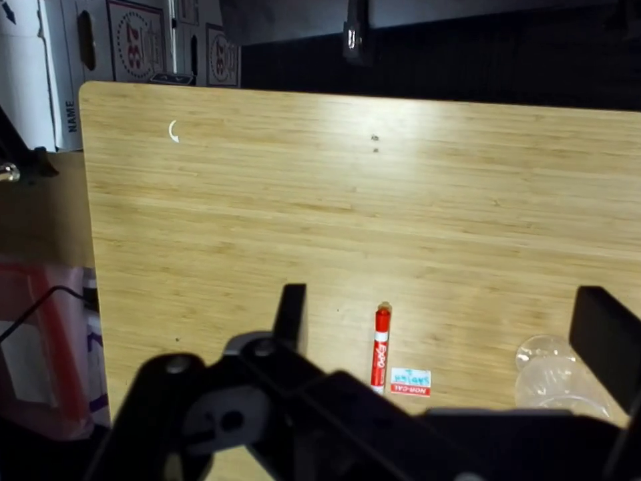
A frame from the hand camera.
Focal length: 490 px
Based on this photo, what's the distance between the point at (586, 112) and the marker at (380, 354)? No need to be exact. 359 mm.
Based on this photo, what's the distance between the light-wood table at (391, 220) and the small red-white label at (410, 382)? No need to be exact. 218 mm.
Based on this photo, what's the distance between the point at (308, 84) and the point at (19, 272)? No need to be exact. 782 mm.
